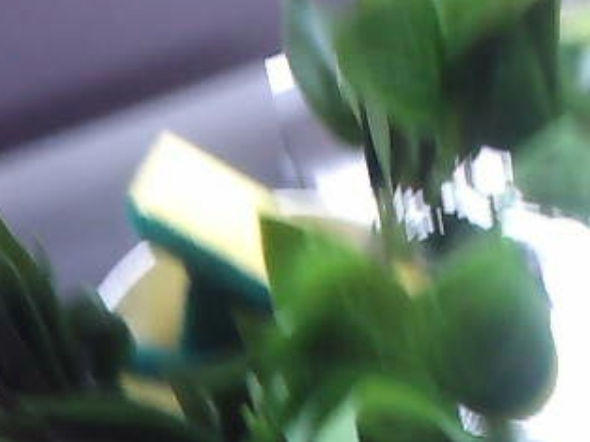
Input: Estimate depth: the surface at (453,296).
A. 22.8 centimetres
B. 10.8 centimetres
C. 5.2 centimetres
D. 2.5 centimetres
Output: A
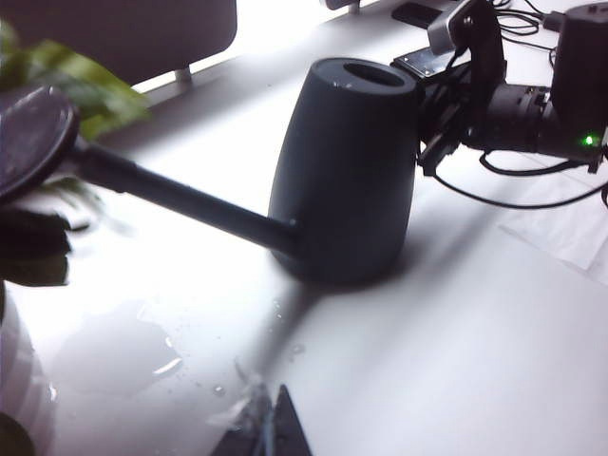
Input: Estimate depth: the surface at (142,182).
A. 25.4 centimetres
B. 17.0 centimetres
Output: A
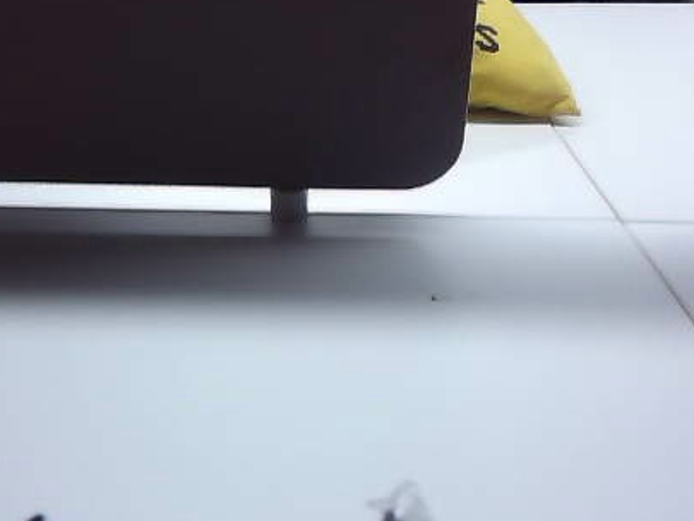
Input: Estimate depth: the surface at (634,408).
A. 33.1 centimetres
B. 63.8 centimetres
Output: A
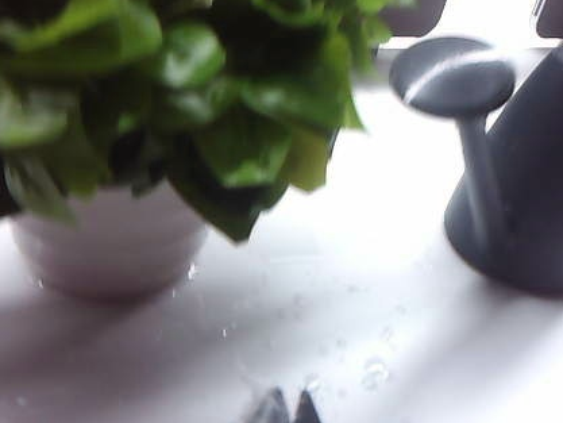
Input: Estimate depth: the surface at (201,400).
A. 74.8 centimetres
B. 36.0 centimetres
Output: B
